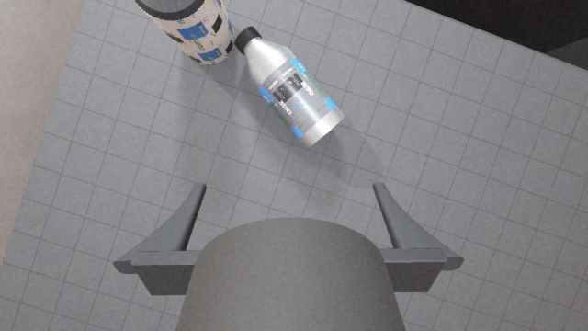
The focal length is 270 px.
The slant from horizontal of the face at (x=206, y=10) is 90 deg.
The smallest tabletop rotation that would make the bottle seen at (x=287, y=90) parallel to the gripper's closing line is 50 deg.
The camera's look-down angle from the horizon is 87 deg.
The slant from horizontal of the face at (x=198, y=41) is 90 deg.
